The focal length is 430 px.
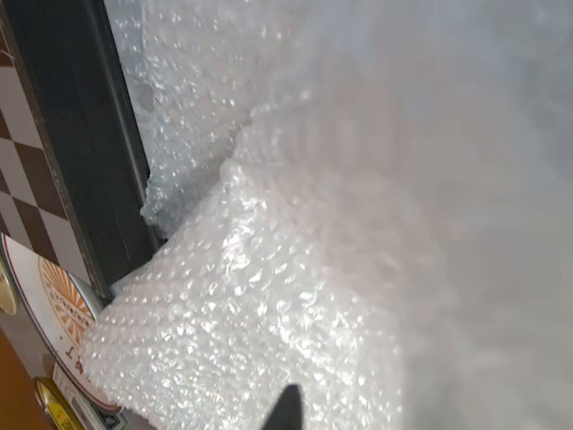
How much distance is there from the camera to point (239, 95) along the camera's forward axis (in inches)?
6.79

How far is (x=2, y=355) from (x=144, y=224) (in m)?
0.68

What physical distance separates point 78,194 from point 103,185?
0.01 meters

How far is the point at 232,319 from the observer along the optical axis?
0.19m

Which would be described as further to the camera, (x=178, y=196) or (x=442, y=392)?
(x=178, y=196)

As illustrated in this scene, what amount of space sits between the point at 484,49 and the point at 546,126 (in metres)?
0.02

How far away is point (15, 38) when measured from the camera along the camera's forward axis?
0.634 feet

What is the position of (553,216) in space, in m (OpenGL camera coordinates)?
(0.071, -0.001, -0.103)

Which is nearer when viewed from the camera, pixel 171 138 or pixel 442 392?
pixel 442 392

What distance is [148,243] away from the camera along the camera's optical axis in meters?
0.26

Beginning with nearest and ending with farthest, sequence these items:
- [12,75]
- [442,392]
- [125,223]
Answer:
[442,392] < [12,75] < [125,223]

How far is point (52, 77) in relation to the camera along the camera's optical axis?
8.18 inches

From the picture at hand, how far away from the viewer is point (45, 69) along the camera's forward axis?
0.20 m

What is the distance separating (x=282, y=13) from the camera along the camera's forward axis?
0.460 feet

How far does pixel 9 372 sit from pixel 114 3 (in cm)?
75.6

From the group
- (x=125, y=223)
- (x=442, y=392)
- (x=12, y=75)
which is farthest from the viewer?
(x=125, y=223)

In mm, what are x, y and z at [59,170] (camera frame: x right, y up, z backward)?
(-102, 21, -219)

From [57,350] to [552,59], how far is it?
1.708 ft

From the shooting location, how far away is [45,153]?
22.3cm

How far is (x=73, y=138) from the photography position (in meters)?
0.22

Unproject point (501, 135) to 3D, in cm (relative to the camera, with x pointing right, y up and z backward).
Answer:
(5.8, 2.0, -10.4)

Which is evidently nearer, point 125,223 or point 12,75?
point 12,75

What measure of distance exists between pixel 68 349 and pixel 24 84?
0.34 meters
